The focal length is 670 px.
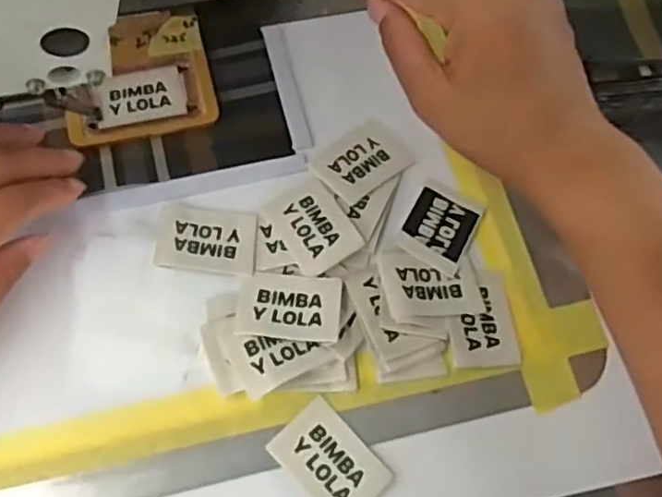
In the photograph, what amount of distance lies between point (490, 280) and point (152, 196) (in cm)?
17.6

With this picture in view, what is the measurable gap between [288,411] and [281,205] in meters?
0.10

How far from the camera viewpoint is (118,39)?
35.8 centimetres

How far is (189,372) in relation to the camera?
0.31 metres

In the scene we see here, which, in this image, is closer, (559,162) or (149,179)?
(559,162)

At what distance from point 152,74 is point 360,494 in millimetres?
241

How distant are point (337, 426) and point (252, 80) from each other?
0.19m

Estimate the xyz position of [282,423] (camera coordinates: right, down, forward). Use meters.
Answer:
(-0.023, 0.080, 0.309)

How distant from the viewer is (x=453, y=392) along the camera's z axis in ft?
1.07

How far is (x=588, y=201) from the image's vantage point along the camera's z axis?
11.87 inches

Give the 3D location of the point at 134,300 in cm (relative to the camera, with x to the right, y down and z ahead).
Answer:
(-9.5, 2.5, 31.7)

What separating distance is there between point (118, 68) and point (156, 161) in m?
0.06

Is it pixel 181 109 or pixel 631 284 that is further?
pixel 181 109

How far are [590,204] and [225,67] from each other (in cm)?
20.2

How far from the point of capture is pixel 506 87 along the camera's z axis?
290 millimetres

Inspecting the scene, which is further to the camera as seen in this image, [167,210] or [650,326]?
[167,210]

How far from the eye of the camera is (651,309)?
0.29 meters

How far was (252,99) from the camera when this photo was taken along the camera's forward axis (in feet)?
1.20

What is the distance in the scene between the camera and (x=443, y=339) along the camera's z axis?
0.33 metres

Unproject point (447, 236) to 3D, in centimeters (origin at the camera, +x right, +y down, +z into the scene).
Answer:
(5.9, -0.6, 34.9)

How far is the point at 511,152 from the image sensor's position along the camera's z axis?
303mm
